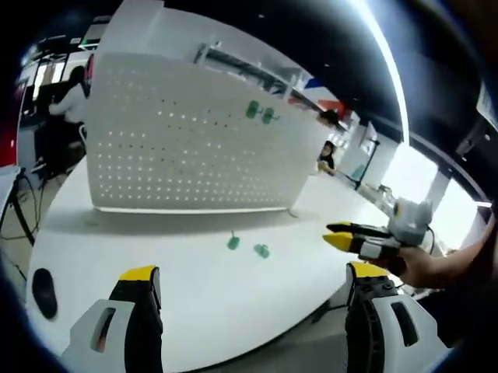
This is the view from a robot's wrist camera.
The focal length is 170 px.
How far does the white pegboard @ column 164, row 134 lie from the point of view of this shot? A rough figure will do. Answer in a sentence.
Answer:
The depth of the white pegboard @ column 164, row 134 is 30 cm.
